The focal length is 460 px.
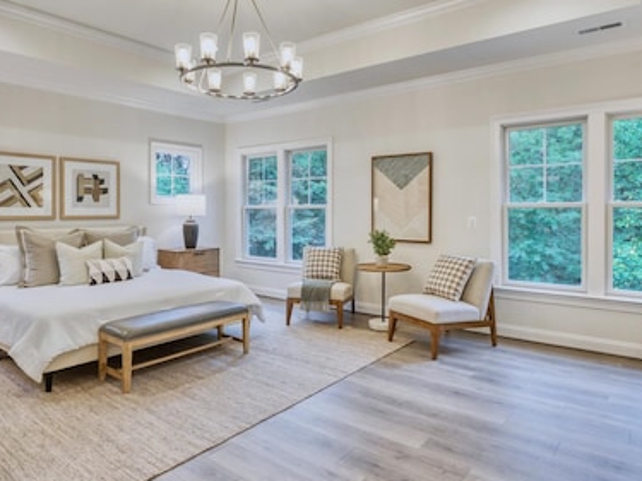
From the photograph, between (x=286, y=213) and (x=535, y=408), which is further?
(x=286, y=213)

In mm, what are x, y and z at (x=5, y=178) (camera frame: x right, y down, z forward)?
(-3389, -674, 4814)

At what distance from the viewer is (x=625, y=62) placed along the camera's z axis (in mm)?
3981

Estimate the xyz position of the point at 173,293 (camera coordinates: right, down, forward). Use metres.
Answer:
(-1.32, 0.46, 4.09)

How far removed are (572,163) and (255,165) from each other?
4.19m

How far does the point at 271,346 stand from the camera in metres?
4.39

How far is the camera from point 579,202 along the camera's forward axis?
4.34 m

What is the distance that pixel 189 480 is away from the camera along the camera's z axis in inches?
91.2

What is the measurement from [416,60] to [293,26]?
1264 mm

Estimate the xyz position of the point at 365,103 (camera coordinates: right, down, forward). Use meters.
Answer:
(0.54, -1.70, 5.54)

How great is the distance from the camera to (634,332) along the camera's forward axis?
4093 mm

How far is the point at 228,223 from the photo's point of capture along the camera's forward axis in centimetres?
711

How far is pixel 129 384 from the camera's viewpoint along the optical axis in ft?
10.9

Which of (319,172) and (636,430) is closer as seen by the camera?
(636,430)

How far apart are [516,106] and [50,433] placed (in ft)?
15.3

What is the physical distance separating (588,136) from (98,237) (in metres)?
5.06

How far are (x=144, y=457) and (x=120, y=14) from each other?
3776 millimetres

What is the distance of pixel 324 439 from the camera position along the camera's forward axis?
107 inches

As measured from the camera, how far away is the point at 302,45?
16.1 feet

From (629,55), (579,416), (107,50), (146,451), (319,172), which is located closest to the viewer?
(146,451)

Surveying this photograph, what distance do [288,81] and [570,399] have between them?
309 cm

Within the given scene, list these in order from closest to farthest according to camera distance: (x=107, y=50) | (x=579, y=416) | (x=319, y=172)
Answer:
(x=579, y=416)
(x=107, y=50)
(x=319, y=172)

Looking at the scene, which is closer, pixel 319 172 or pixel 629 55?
pixel 629 55
